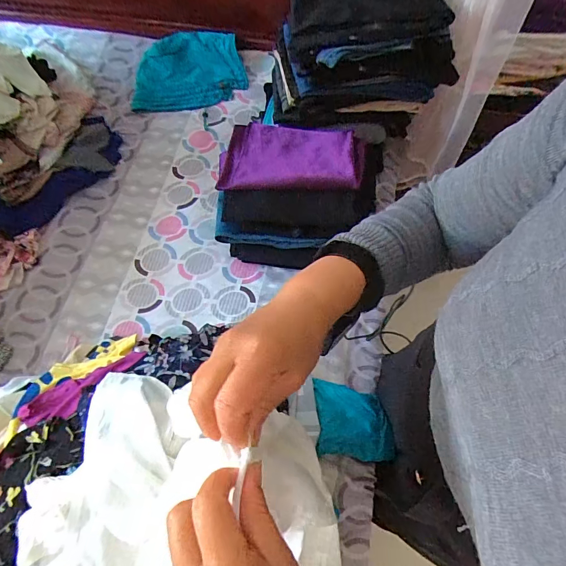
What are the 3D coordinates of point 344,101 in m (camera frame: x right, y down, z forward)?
(0.133, -0.395, 0.816)

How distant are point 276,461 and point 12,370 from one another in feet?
2.36

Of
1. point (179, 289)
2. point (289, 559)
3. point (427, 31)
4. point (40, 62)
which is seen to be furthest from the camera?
point (40, 62)

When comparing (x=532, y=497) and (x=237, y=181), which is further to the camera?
(x=237, y=181)

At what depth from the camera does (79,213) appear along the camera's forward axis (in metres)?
1.02

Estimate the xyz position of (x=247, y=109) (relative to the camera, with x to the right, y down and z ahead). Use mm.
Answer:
(-110, -538, 1161)

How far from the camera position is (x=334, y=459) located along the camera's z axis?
0.76m

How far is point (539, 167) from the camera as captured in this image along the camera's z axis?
24.1 cm

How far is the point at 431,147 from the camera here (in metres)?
1.03

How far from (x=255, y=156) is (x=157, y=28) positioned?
3.123 feet

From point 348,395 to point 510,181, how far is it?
0.59m

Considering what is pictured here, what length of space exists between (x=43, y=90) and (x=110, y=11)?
603mm

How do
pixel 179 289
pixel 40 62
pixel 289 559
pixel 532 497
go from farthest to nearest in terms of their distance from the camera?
pixel 40 62, pixel 179 289, pixel 289 559, pixel 532 497

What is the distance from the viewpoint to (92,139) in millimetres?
1117

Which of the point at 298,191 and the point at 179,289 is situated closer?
the point at 298,191

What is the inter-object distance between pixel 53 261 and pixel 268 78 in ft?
2.75

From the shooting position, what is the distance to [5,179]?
94.4 centimetres

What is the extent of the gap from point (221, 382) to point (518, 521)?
167 mm

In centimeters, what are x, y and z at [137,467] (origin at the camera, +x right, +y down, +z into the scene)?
(-21.9, 27.8, 56.3)

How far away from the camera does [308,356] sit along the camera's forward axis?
270 mm

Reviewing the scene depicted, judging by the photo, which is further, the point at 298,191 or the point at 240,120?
the point at 240,120

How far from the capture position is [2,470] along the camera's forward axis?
624 mm

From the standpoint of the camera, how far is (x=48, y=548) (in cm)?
53.8
